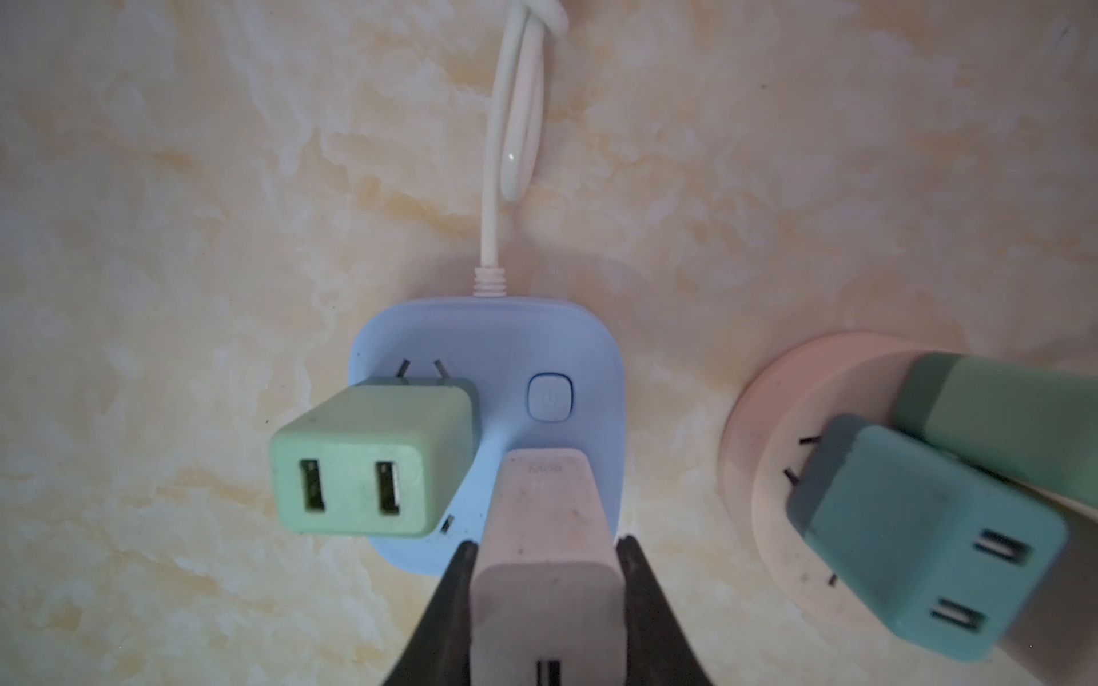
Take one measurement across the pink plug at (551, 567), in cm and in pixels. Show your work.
Actual span ≈ 2.8 cm
Endpoints: (473, 567), (619, 567)
Span in the image = 619 - 473 = 146 px
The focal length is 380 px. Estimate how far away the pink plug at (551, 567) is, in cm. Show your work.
Depth = focal length · actual span / span in the image = 380 · 2.8 / 146 = 7.3 cm
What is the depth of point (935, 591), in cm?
8.9
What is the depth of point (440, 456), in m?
0.092
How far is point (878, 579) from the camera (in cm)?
9.7
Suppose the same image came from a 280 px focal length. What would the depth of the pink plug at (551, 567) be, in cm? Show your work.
Depth = focal length · actual span / span in the image = 280 · 2.8 / 146 = 5.4 cm
